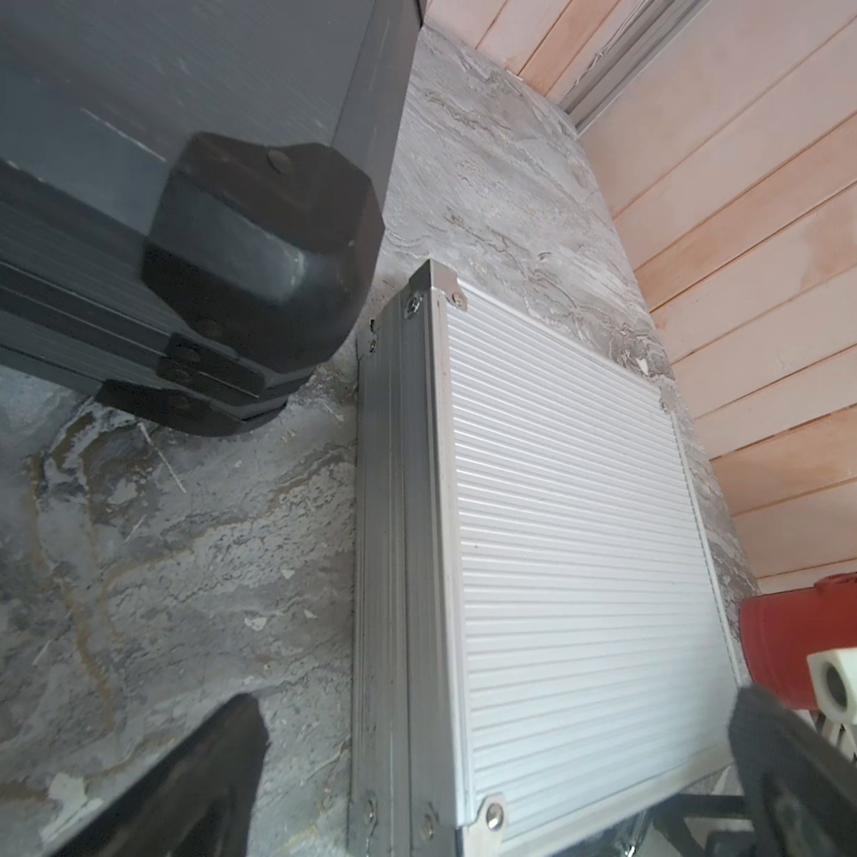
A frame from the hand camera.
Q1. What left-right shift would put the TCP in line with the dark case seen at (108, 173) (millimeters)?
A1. 76 mm to the left

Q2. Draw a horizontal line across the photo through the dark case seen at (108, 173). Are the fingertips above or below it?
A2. below

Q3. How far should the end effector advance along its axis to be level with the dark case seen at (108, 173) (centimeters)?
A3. 4.4 cm

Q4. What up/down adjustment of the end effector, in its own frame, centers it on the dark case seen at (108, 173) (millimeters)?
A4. 89 mm up

